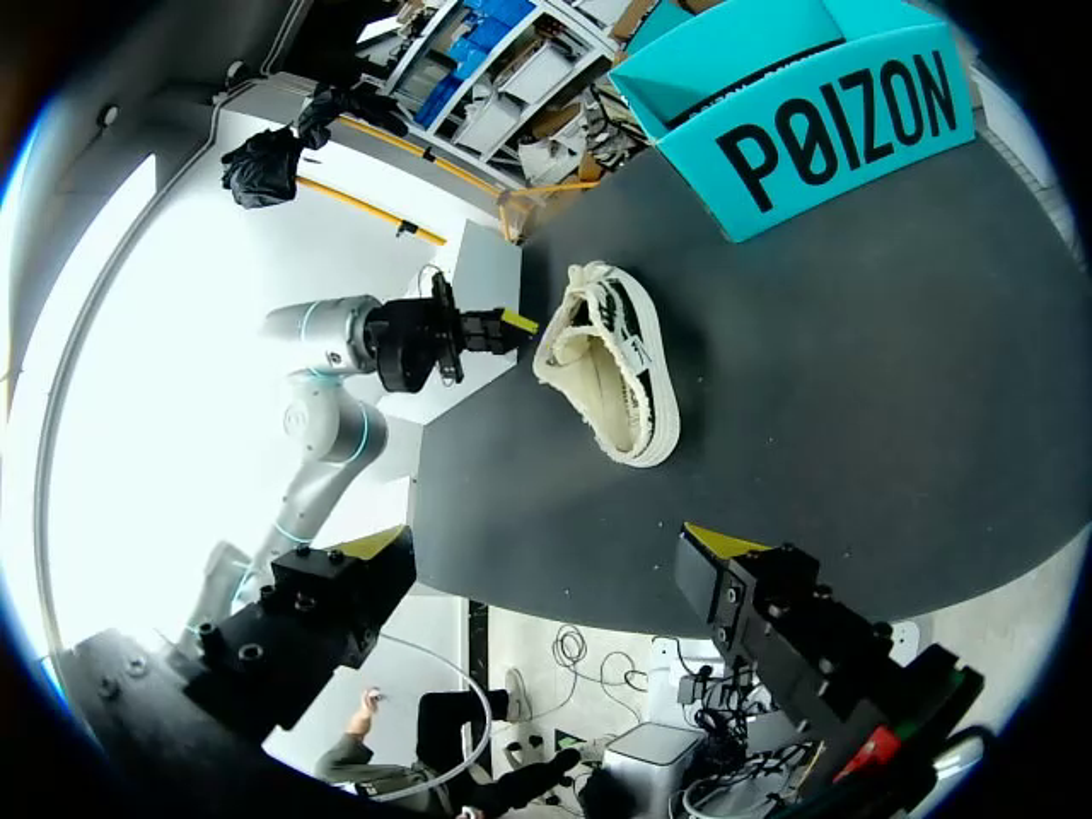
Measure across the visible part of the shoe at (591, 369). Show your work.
Physical span ≈ 12.8 cm
Opposite edges: (542, 381), (664, 354)
Span in the image = √((664 − 542)² + (381 − 354)²) = 125 px
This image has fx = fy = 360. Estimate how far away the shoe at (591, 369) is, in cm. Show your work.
Distance from the camera = focal length × physical span ÷ span in the image = 360 × 12.8 ÷ 125 = 36.9 cm
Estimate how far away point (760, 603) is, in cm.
6.2
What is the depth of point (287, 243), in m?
1.405
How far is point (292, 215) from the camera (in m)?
1.429
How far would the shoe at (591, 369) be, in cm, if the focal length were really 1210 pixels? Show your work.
Distance from the camera = focal length × physical span ÷ span in the image = 1210 × 12.8 ÷ 125 = 123.9 cm
